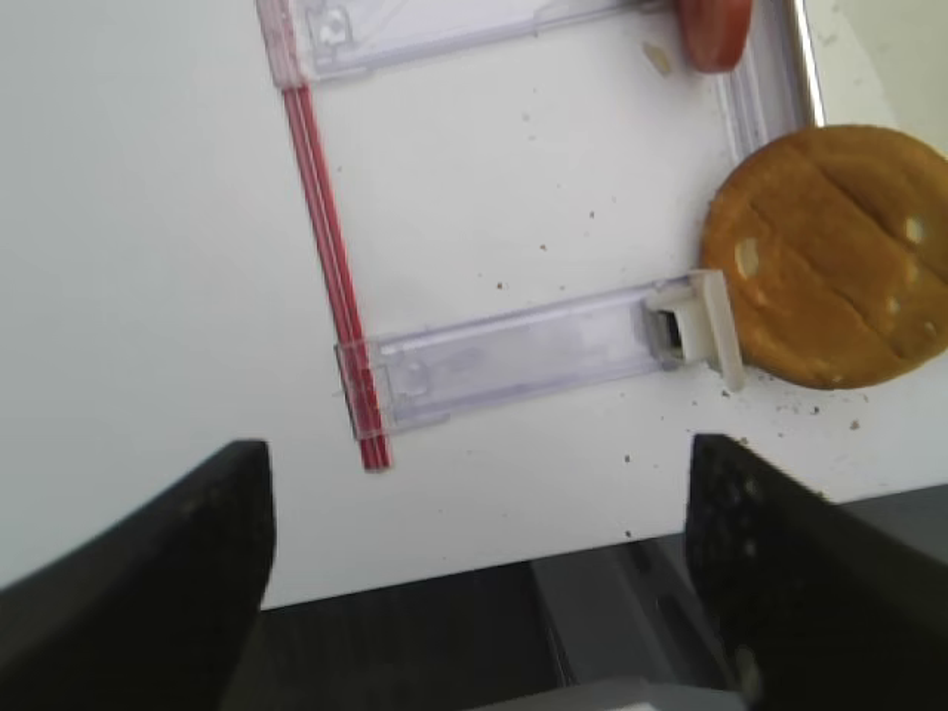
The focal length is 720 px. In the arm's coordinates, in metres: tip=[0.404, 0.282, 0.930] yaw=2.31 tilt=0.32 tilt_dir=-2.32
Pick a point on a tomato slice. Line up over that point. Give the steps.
Tomato slice: at (716, 25)
Going straight down, the gripper lands at: (484, 367)
Error right in the image ≈ 0.073 m
Error up in the image ≈ 0.115 m
Image right, in the arm's axes = (cos(yaw), sin(yaw)) = (cos(2.31), sin(2.31)) = (-0.674, 0.739)
Image up, in the arm's axes = (-sin(yaw), cos(yaw)) = (-0.739, -0.674)
Move = error right × image right + error up × image up = 0.073 × (-0.674, 0.739) + 0.115 × (-0.739, -0.674) = (-0.134, -0.024) m
New position = tip + move = (0.404, 0.282) + (-0.134, -0.024) = (0.270, 0.258) m
Length of the move = √((-0.134)² + (-0.024)²) = 0.136 m
Lined up before the move (within 0.02 m)? 0.136 ≥ 0.02, so no
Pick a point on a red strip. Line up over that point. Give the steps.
Red strip: at (317, 188)
Going straight down, the gripper lands at: (484, 367)
Error right in the image ≈ -0.066 m
Error up in the image ≈ 0.071 m
Image right, in the arm's axes = (cos(yaw), sin(yaw)) = (cos(2.31), sin(2.31)) = (-0.674, 0.739)
Image up, in the arm's axes = (-sin(yaw), cos(yaw)) = (-0.739, -0.674)
Move = error right × image right + error up × image up = -0.066 × (-0.674, 0.739) + 0.071 × (-0.739, -0.674) = (-0.008, -0.097) m
New position = tip + move = (0.404, 0.282) + (-0.008, -0.097) = (0.396, 0.185) m
Length of the move = √((-0.008)² + (-0.097)²) = 0.097 m
Lined up before the move (within 0.02 m)? 0.097 ≥ 0.02, so no
